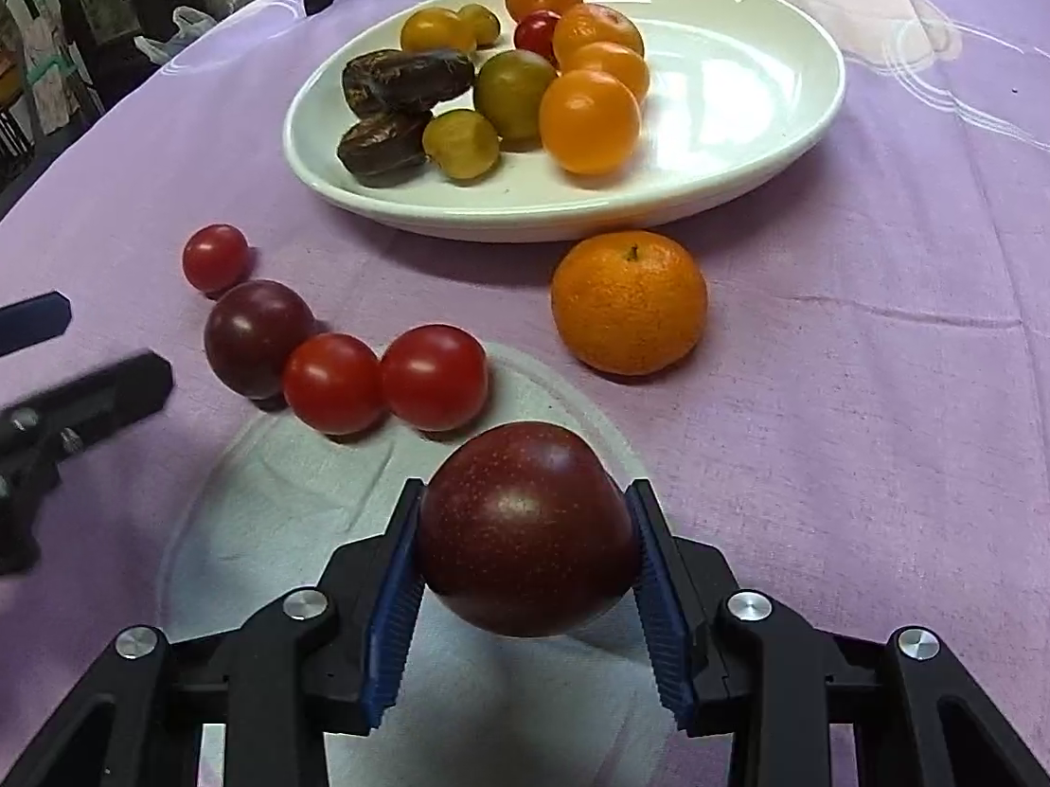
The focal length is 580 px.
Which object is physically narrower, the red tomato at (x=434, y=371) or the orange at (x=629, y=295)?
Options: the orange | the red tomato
the red tomato

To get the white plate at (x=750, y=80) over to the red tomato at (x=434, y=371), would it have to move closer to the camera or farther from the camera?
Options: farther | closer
closer

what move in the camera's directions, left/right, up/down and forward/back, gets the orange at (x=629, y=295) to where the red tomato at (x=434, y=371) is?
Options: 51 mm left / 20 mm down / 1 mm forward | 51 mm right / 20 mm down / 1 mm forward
51 mm left / 20 mm down / 1 mm forward

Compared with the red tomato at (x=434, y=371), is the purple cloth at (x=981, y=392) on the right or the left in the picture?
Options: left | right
right

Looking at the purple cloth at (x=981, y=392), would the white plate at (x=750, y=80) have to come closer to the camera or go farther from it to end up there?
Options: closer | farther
closer

